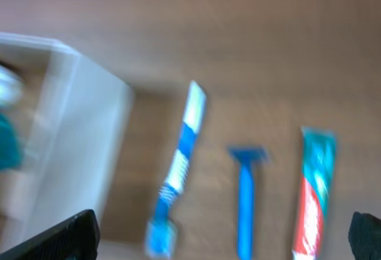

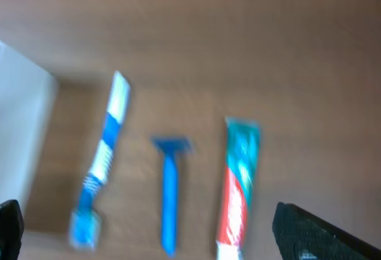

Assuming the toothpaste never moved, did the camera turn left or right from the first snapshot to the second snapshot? right
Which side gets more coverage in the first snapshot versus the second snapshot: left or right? left
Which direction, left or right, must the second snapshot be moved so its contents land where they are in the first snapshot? right
